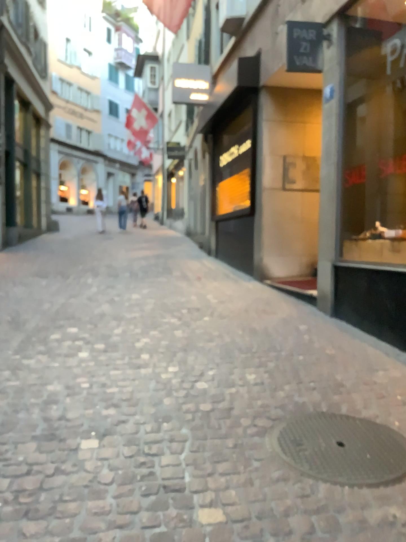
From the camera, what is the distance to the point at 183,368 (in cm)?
330

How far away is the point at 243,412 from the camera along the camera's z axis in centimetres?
263

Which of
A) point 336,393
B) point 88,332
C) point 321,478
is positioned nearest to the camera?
point 321,478

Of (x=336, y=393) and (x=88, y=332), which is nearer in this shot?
(x=336, y=393)

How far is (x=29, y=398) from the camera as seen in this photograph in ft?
9.20

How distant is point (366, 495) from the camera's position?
6.24 ft

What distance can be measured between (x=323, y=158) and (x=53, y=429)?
12.5 ft

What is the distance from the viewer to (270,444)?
2.29m

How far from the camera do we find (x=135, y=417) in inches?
101

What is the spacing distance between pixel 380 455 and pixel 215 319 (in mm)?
2551

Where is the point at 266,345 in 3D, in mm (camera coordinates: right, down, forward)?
(538, 669, 3842)

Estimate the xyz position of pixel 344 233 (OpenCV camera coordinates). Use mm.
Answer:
(1490, -336, 4797)

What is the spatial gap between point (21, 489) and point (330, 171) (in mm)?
4033

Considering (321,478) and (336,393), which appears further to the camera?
(336,393)

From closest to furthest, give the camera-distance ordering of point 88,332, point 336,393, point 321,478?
point 321,478 < point 336,393 < point 88,332

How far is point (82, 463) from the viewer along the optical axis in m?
2.11

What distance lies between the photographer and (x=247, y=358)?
353 centimetres

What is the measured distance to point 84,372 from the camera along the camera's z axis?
320cm

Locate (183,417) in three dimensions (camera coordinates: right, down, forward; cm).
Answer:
(-10, 85, 257)

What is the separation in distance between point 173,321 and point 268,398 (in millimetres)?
1867

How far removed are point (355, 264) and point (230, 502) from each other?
2.92 metres

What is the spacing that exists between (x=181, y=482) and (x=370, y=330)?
105 inches
